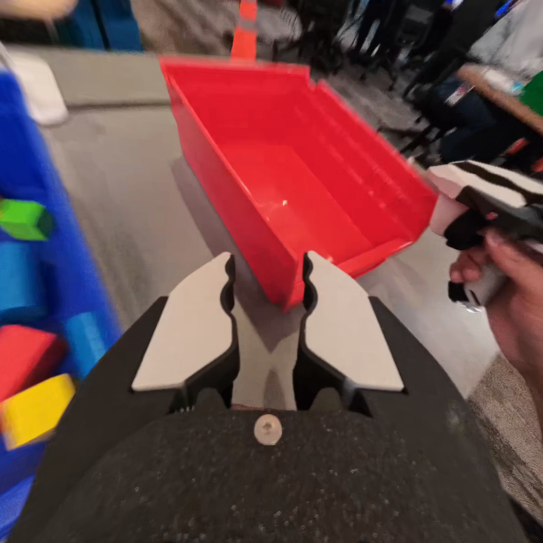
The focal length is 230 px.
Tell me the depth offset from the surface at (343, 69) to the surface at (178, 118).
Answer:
-251.5 centimeters.
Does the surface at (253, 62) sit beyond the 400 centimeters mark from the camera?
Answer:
No.
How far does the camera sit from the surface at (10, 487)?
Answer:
14.3 centimeters.
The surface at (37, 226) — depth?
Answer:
21.0 centimeters.
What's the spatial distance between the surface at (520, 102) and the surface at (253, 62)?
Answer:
145.4 centimeters.
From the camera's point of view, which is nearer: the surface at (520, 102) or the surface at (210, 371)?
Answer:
The surface at (210, 371).
